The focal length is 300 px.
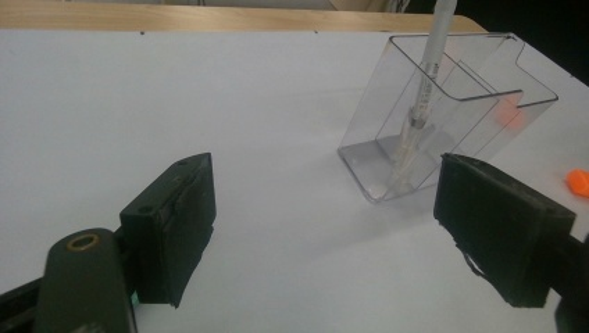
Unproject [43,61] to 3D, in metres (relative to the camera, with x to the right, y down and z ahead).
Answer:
(-0.209, -0.088, 0.250)

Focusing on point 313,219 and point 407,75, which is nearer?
point 407,75

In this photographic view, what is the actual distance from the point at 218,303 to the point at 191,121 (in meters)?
0.142

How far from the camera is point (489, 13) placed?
103.2cm

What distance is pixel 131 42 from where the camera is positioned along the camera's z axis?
11.45 inches

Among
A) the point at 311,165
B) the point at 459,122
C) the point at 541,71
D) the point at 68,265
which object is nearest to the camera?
the point at 68,265

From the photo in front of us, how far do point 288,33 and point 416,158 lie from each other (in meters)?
0.250

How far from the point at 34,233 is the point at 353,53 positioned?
1.133 ft

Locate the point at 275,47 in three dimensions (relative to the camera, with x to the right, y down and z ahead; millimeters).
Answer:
(-21, -134, 339)

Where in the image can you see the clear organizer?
[445,131]

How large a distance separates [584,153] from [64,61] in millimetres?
532

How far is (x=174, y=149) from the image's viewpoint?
0.726 ft

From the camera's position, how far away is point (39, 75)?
0.785 ft

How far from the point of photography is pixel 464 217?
0.280 feet

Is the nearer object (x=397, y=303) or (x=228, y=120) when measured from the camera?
(x=397, y=303)

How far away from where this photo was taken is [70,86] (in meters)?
0.238

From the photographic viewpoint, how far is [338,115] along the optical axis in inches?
11.28

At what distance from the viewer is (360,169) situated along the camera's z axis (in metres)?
0.243
